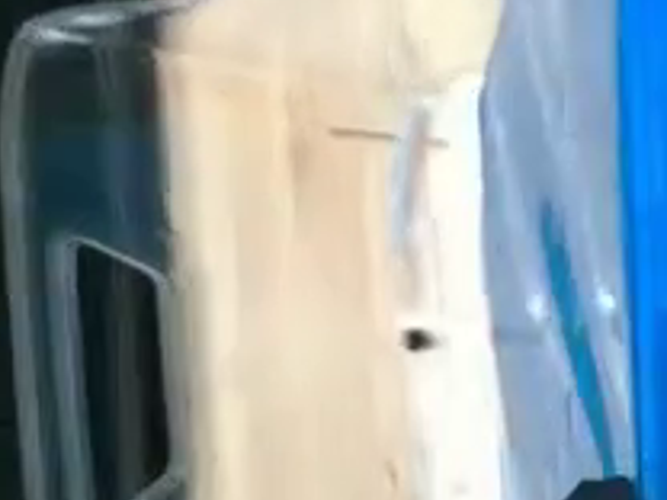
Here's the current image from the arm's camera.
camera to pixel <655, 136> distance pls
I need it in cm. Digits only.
9.1
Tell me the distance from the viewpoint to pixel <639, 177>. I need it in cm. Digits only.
9.2
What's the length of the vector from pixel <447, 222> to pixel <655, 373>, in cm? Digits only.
23.3
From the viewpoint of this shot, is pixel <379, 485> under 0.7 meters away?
yep
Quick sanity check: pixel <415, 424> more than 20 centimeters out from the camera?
yep
